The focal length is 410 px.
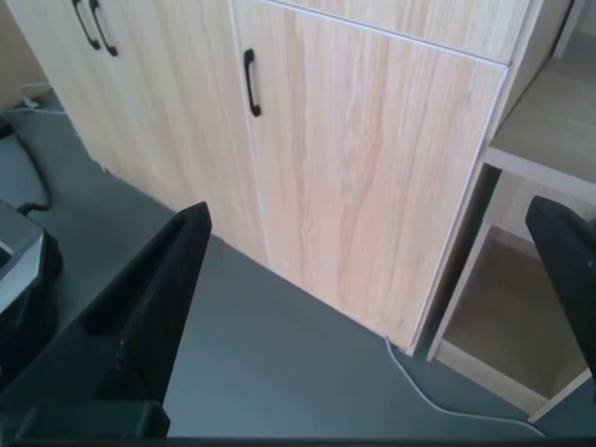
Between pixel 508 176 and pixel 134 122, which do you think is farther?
pixel 134 122

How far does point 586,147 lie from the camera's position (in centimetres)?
52.3

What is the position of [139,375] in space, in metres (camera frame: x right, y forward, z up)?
(-0.032, 0.086, -0.032)

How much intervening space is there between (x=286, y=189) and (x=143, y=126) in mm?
453

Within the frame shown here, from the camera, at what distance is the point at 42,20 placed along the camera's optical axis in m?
1.04

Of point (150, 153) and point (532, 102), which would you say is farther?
point (150, 153)

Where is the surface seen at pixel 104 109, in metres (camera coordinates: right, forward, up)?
(-0.514, 1.142, 0.303)

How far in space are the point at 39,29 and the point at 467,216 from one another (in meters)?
1.12

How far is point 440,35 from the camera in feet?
1.59

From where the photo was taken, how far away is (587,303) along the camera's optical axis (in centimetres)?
9.3

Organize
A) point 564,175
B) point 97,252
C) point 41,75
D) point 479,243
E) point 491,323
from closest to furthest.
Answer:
point 564,175, point 479,243, point 491,323, point 97,252, point 41,75

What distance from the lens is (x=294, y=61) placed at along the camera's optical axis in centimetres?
64.0

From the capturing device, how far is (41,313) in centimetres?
106.1

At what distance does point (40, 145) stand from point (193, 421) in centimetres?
124.8

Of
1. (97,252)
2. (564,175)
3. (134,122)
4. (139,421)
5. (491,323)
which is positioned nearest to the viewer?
(139,421)

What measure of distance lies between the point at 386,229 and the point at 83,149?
1324 mm

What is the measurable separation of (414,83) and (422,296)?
44.3cm

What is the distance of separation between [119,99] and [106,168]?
1.371 ft

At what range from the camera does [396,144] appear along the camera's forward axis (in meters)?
0.62

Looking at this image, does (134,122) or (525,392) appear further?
(134,122)

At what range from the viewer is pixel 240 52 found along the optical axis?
69.8 centimetres

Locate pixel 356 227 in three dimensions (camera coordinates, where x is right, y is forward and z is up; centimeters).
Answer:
(11.9, 79.8, -1.1)

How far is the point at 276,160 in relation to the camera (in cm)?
82.2
